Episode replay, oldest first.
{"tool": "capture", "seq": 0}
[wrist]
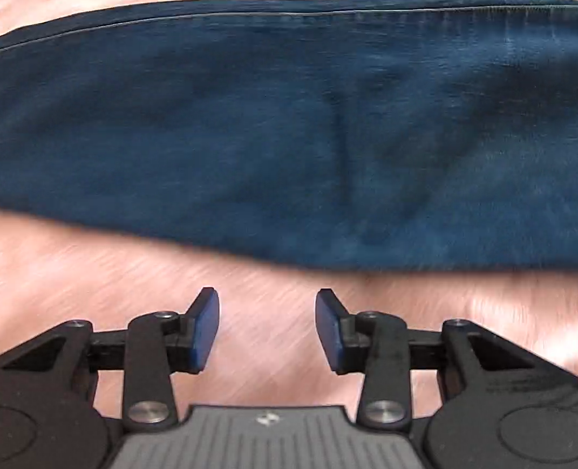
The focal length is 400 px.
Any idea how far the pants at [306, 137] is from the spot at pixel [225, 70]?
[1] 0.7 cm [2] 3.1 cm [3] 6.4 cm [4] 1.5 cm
[3] 6.4 cm
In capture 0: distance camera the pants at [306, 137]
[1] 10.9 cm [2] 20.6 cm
[2] 20.6 cm
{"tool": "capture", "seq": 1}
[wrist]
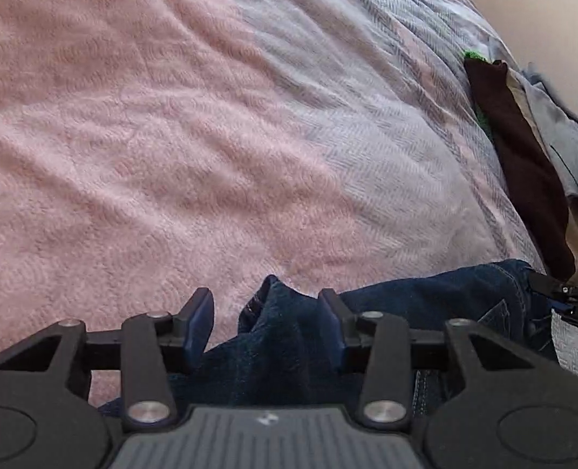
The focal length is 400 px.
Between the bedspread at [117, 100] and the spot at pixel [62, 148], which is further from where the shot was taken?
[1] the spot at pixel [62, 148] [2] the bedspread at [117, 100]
[2] the bedspread at [117, 100]
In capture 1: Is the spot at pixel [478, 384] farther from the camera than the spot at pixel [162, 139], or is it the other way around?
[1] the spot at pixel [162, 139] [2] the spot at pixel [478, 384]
[1] the spot at pixel [162, 139]
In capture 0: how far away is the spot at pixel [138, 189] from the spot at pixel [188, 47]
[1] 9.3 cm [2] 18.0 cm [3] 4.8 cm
[1] 9.3 cm
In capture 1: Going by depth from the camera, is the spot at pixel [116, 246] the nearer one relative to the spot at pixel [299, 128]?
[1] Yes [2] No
[1] Yes
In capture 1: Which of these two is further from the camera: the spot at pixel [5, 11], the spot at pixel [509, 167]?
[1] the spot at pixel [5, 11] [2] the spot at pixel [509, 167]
[2] the spot at pixel [509, 167]
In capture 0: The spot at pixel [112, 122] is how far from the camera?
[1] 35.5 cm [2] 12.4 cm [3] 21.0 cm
[3] 21.0 cm
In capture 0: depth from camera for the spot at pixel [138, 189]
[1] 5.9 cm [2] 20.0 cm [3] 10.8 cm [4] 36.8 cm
[2] 20.0 cm
